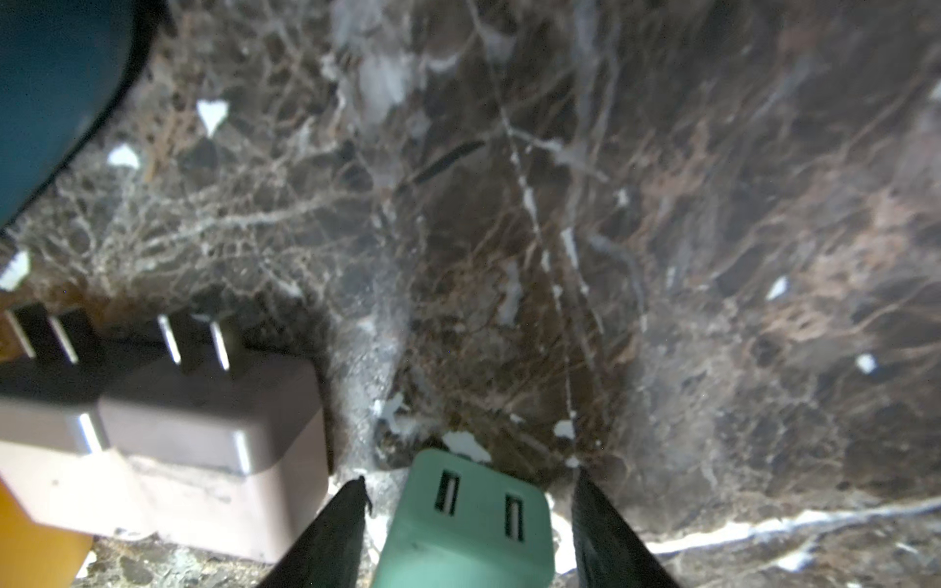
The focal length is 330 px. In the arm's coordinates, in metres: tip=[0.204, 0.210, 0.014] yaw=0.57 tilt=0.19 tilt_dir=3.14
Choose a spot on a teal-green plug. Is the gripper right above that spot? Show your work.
Teal-green plug: at (469, 525)
Going straight down, the gripper lands at: (467, 486)
Gap right in the picture ~ 0.003 m
Gap up in the picture ~ 0.006 m, ignoring height (the point only appears below the landing spot because of the viewpoint)
Picture right, in the arm's axes = (cos(yaw), sin(yaw)) = (cos(0.57), sin(0.57)) = (0.842, 0.540)
Picture up, in the arm's axes = (-sin(yaw), cos(yaw)) = (-0.540, 0.842)
Move = gap right * picture right + gap up * picture up = 0.003 * (0.842, 0.540) + 0.006 * (-0.540, 0.842) = (-0.001, 0.007) m
New position = tip + move = (0.204, 0.210) + (-0.001, 0.007) = (0.203, 0.217) m
Distance to move = sqrt((-0.001)**2 + 0.007**2) = 0.007 m
Lined up (within 0.02 m)? 0.007 < 0.02, so yes
